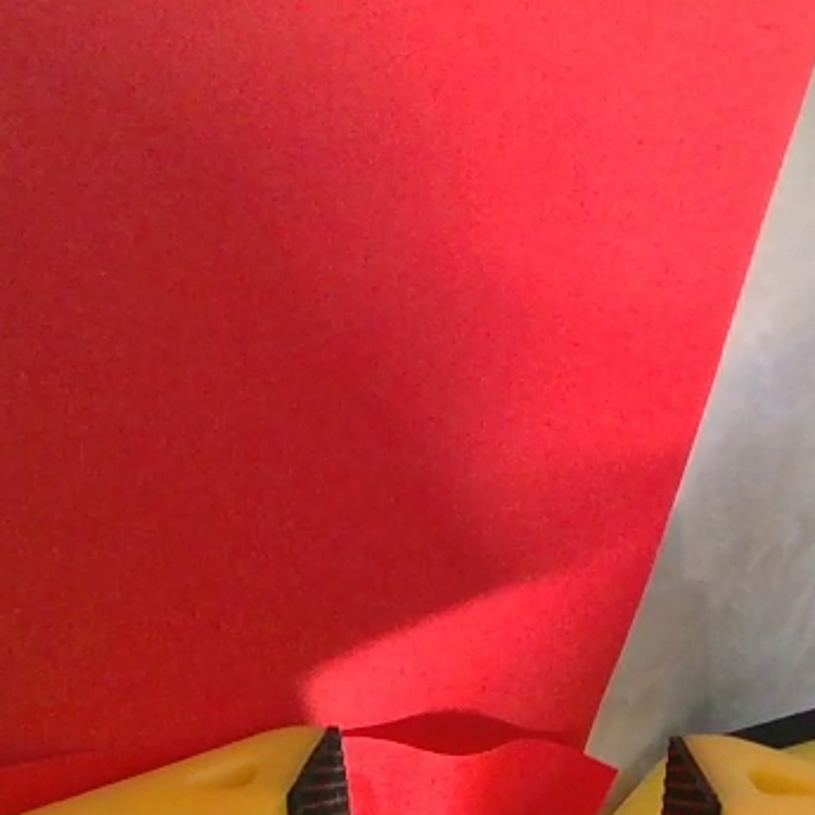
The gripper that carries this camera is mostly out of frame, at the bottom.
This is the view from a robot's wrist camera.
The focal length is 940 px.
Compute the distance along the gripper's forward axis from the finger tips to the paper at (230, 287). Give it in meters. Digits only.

0.005

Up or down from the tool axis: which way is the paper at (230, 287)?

up

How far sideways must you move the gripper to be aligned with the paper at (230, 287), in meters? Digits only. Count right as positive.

-0.023

